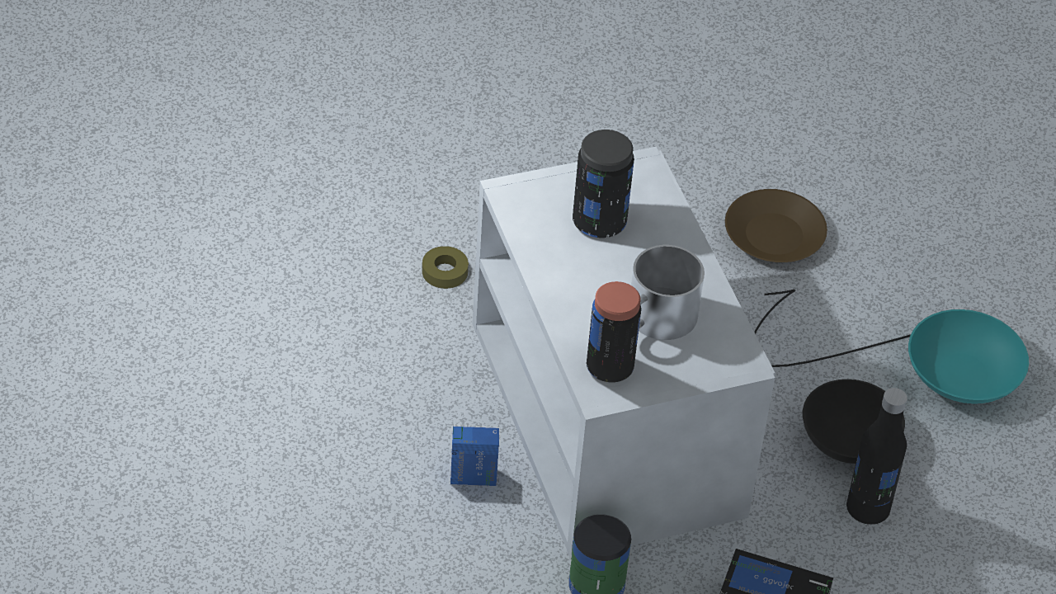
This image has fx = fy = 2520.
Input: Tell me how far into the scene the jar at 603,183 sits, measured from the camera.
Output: around 3.26m
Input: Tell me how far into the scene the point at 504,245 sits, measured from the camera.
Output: around 3.49m
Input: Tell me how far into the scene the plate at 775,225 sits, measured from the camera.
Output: around 3.77m
